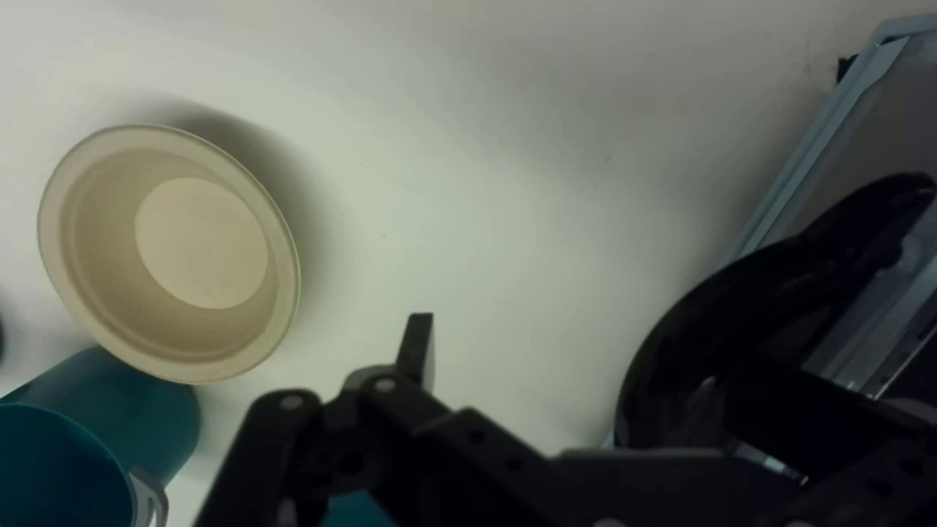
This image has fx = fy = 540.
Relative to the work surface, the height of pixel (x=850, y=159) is 5.1 cm.
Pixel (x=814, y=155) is 4.2 cm above the work surface.
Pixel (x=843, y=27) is 0.0 cm above the work surface.
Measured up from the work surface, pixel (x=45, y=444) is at 3.7 cm.
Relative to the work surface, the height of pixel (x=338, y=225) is 0.0 cm.
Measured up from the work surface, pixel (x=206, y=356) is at 3.6 cm.
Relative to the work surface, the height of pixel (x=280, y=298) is 3.5 cm.
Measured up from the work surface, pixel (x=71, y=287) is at 3.7 cm.
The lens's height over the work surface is 31.0 cm.
